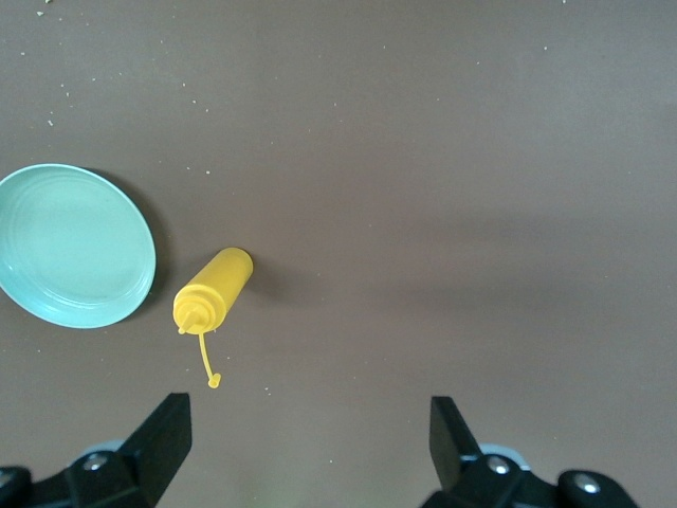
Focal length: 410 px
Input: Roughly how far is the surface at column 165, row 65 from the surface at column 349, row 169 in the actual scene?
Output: 9.0 in
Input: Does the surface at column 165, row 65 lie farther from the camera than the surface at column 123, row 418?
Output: No
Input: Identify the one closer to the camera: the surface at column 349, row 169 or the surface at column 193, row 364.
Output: The surface at column 349, row 169
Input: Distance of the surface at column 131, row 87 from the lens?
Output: 17.4 in
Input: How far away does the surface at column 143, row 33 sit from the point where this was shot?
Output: 16.8 in
